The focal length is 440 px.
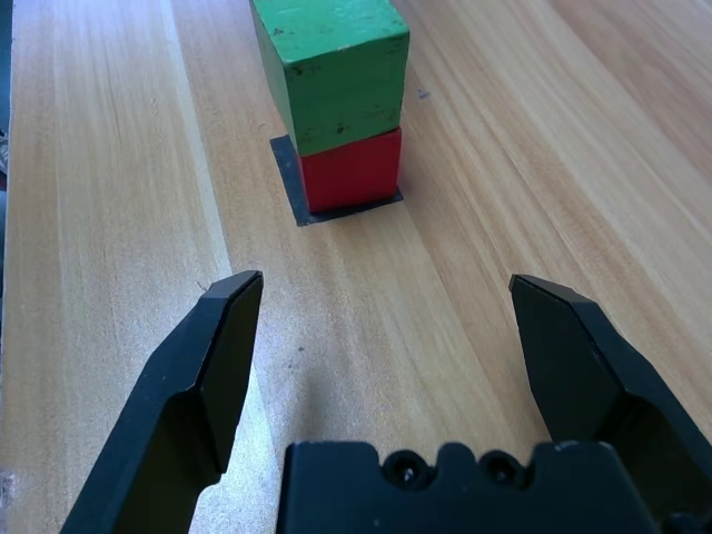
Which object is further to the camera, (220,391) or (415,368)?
(415,368)

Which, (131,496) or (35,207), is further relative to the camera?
(35,207)

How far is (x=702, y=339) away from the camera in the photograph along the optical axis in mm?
166

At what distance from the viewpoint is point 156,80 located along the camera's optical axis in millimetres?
242

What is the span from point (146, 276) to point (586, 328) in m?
0.165

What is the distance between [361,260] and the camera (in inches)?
7.37

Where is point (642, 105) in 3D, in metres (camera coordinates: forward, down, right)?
(0.226, -0.084, 0.153)

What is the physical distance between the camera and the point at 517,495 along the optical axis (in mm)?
55

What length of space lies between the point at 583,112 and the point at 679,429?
197 mm

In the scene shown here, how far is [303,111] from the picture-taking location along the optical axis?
146 millimetres

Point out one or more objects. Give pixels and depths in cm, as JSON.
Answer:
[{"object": "small matte red cube", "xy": [353, 169], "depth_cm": 17.9}]

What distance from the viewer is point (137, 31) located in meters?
0.262

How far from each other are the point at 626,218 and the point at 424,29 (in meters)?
0.158

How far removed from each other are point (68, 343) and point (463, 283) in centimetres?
16.0

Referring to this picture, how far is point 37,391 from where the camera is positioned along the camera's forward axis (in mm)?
163

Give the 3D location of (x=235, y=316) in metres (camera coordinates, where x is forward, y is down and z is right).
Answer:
(0.104, 0.012, -0.027)

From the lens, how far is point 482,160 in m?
0.211

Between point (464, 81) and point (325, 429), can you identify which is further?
point (464, 81)
